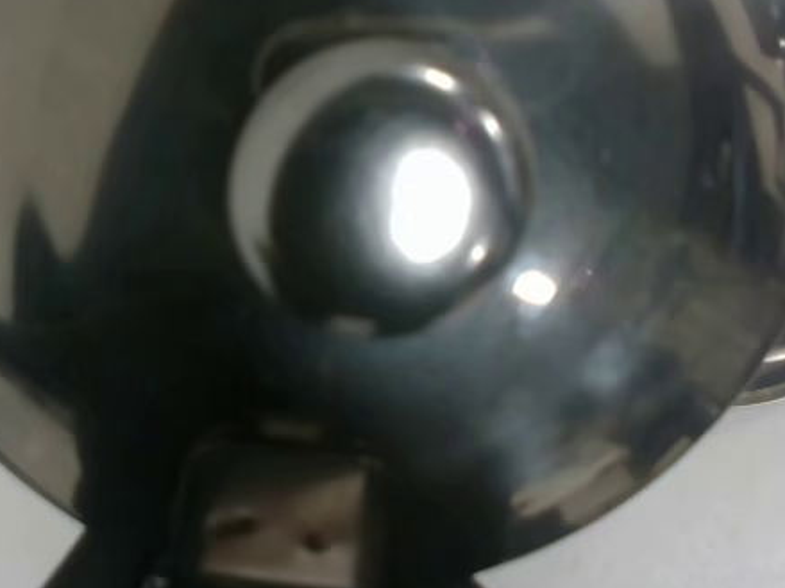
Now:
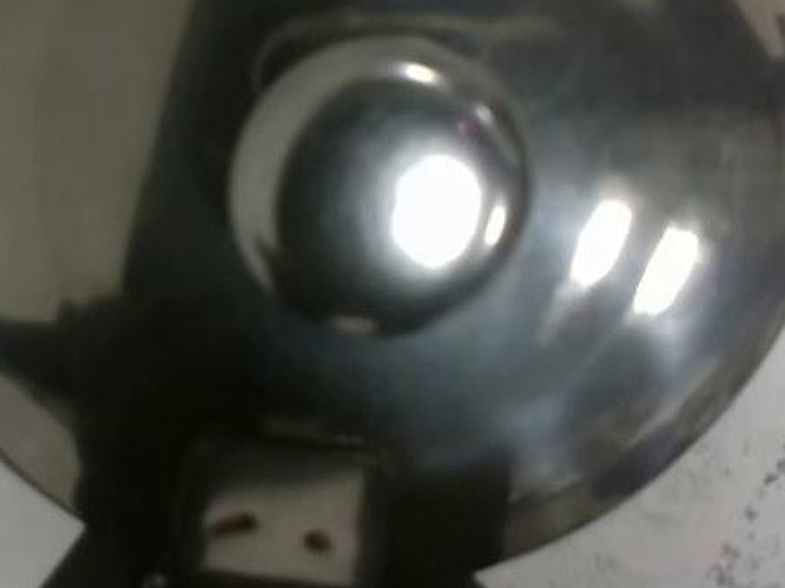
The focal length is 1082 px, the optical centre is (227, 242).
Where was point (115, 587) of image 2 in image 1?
on the gripper
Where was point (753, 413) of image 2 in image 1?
out of view
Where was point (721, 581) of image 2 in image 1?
out of view
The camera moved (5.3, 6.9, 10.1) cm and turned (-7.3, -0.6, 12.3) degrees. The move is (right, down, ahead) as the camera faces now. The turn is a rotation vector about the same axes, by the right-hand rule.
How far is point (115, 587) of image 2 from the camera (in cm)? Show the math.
Same point in image 1: it moves with the camera, so can't triangulate
Depth by eye ≈ 9.2 cm
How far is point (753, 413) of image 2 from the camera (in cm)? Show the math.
Same point in image 1: out of view, so can't triangulate
Depth by eye ≈ 19.9 cm
